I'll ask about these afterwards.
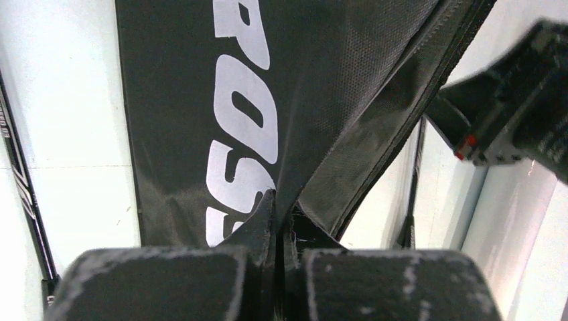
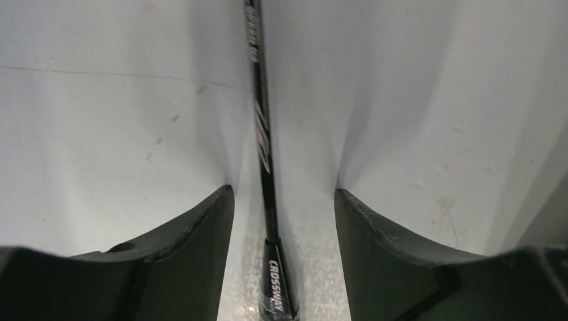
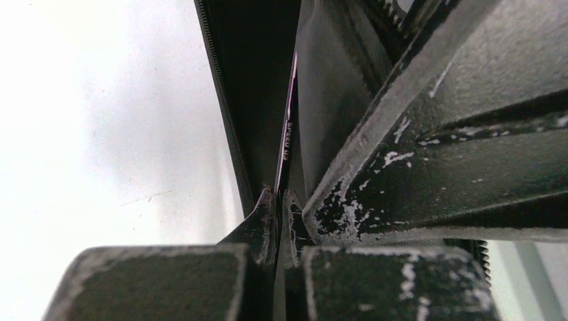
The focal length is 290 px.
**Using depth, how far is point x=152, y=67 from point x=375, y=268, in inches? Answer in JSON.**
{"value_in": 17.3}

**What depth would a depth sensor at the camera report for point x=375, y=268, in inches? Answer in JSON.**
{"value_in": 1.3}

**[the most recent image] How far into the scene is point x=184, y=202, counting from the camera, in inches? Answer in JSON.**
{"value_in": 12.4}

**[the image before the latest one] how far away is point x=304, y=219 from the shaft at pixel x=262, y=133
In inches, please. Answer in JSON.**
{"value_in": 2.1}

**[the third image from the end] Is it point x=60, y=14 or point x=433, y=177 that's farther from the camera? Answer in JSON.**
{"value": "point x=433, y=177"}

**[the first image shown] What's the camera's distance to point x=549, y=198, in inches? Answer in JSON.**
{"value_in": 13.8}

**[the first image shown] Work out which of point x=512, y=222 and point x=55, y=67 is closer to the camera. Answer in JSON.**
{"value": "point x=55, y=67"}

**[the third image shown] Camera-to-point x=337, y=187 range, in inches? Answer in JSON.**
{"value_in": 2.5}

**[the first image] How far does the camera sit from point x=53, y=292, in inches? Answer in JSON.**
{"value_in": 7.3}

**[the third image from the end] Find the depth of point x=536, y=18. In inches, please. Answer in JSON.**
{"value_in": 13.7}

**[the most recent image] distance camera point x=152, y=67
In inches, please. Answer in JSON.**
{"value_in": 15.7}

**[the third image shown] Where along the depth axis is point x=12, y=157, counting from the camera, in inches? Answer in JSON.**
{"value_in": 14.4}

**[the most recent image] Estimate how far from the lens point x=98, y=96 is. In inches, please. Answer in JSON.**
{"value_in": 15.3}

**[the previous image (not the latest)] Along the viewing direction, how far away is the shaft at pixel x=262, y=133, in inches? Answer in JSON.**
{"value_in": 5.4}

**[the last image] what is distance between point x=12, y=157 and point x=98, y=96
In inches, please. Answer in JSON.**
{"value_in": 5.0}

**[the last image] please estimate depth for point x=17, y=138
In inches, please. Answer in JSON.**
{"value_in": 14.8}

